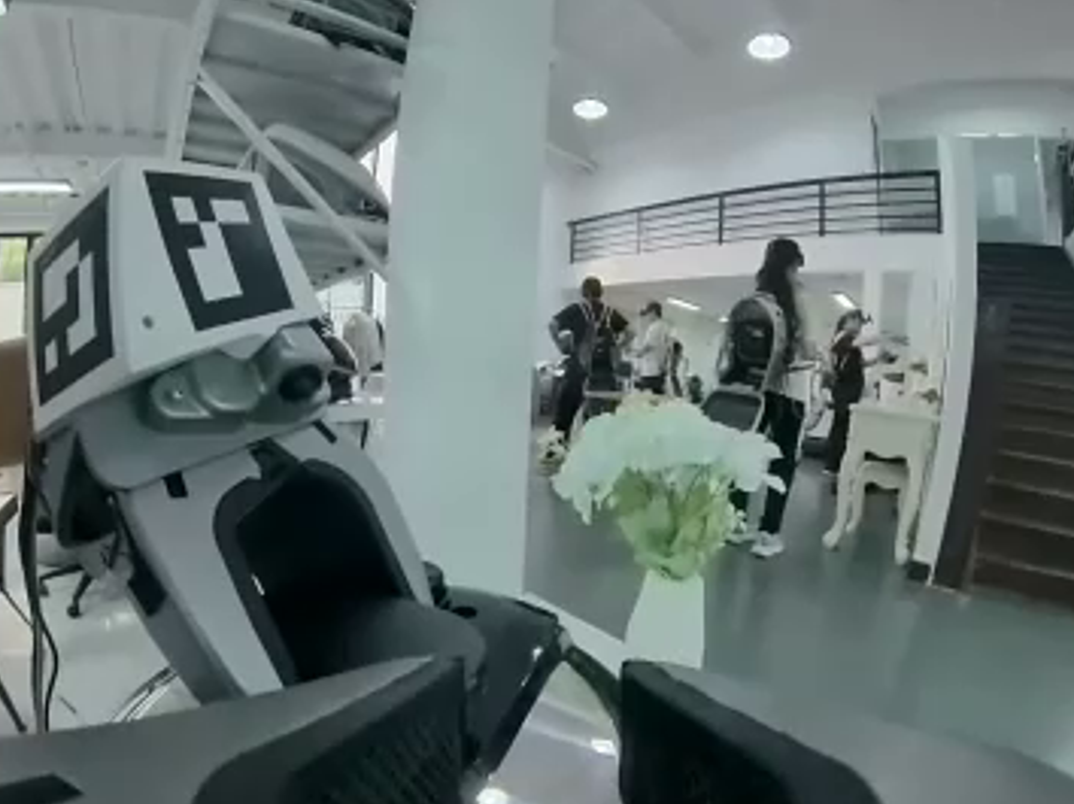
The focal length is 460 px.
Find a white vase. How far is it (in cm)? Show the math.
Position in the image: (665, 614)
Opposite edges: (629, 620), (705, 620)
Apparent size = 705 - 629 = 76 px
Real size ≈ 6.5 cm
Distance from the camera = focal length * real size / apparent size = 460 * 6.5 / 76 = 39.3 cm
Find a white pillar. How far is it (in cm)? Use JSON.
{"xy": [468, 192], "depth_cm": 84.0}
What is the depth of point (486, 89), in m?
0.814
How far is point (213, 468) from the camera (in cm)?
13.2
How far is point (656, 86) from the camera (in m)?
6.259
